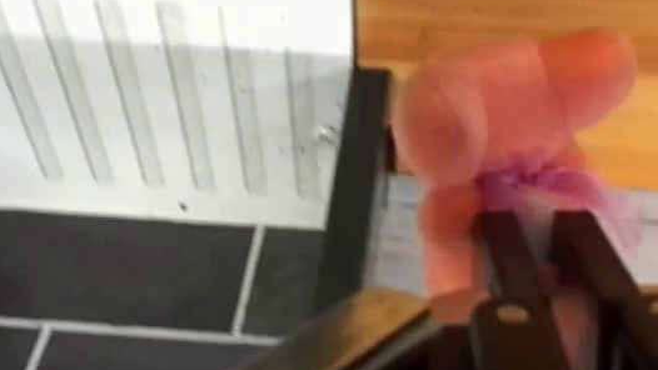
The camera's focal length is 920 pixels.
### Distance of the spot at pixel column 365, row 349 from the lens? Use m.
0.111 meters

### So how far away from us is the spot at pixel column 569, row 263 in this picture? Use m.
0.145 meters

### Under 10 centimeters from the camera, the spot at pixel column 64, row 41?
No

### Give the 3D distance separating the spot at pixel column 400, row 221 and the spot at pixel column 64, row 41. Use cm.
11.9 centimeters

